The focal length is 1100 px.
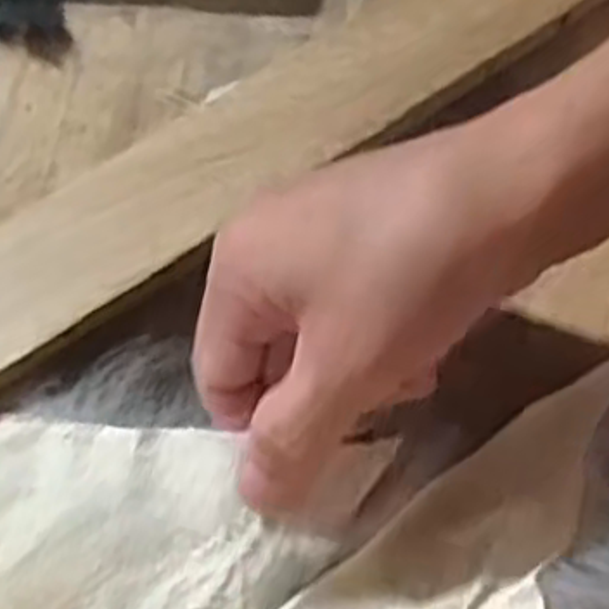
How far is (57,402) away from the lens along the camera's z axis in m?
0.321

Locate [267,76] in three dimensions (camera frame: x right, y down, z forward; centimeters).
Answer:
(-1.2, -7.6, 36.6)

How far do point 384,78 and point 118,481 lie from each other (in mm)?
158

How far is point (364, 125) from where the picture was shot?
14.03 inches

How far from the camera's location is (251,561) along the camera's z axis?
0.292 metres

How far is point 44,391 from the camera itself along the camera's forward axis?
0.321 meters

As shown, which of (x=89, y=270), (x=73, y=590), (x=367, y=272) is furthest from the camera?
(x=89, y=270)

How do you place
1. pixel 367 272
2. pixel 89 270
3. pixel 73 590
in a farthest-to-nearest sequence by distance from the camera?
pixel 89 270, pixel 73 590, pixel 367 272

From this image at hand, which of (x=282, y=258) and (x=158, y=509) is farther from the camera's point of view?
(x=158, y=509)

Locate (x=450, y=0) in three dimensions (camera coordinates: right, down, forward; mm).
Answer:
(50, -105, 378)

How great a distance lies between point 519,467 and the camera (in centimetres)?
30.4

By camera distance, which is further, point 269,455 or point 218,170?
point 218,170

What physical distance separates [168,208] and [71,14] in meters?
0.116

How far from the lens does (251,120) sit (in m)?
0.356

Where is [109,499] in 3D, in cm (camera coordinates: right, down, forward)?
(-5.4, 5.4, 30.6)

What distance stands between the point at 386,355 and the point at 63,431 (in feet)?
0.352

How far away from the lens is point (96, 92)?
1.285 feet

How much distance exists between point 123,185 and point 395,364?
127 mm

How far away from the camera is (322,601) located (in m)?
0.292

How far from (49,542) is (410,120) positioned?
0.174 m

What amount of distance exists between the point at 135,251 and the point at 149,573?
9.6cm

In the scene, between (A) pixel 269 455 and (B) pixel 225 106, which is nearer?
(A) pixel 269 455

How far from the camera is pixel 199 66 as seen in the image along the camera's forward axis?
0.396 meters
